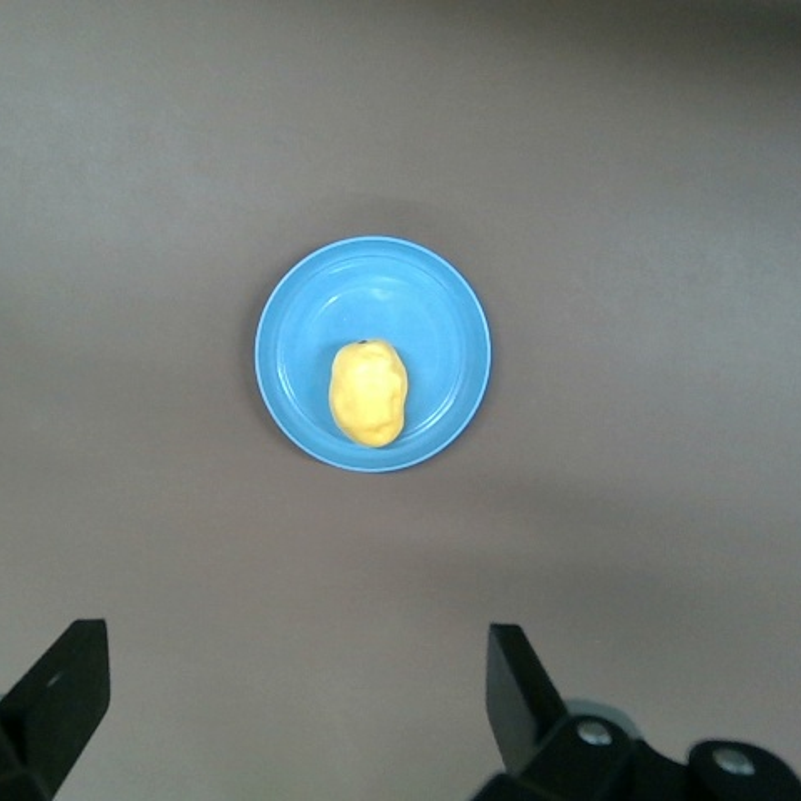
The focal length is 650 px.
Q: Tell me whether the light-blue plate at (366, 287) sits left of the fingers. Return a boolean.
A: False
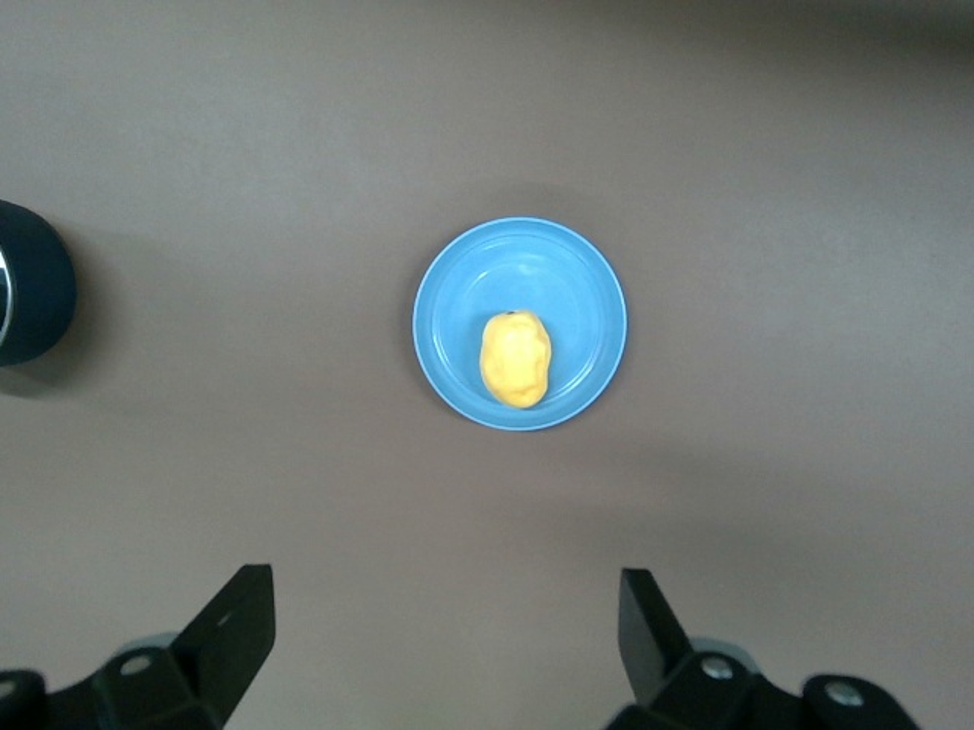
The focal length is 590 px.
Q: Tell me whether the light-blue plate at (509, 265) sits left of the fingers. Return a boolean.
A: False
